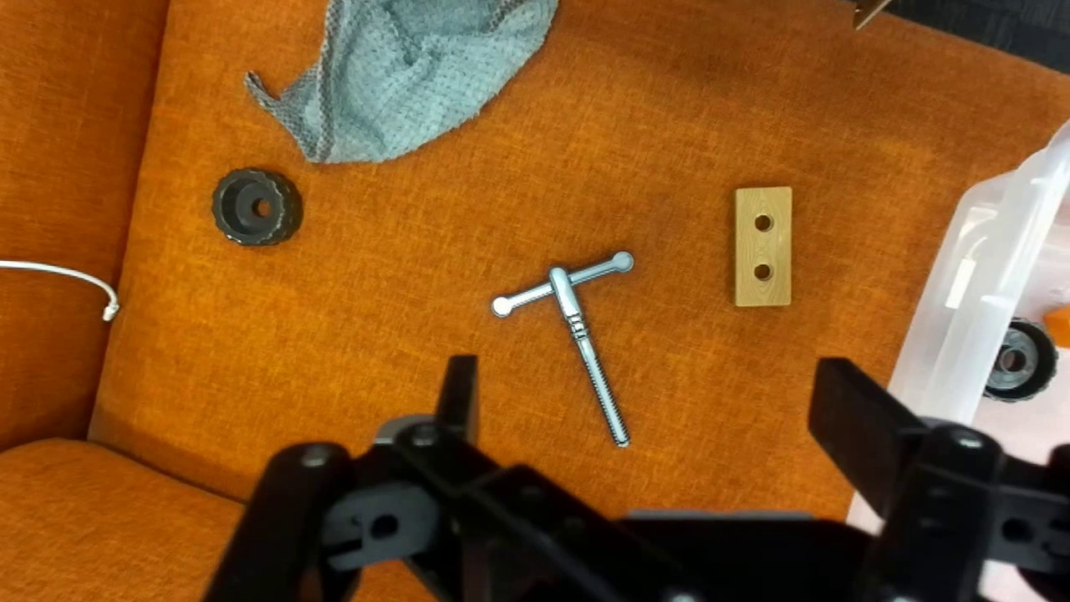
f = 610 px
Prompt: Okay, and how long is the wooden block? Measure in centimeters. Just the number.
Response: 8.8

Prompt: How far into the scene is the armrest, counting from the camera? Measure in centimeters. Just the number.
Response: 47.3

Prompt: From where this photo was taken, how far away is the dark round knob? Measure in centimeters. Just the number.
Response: 49.9

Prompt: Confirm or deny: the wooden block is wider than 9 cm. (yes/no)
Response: No

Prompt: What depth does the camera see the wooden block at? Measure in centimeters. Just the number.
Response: 45.4

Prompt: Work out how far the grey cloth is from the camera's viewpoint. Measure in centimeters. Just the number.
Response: 45.6

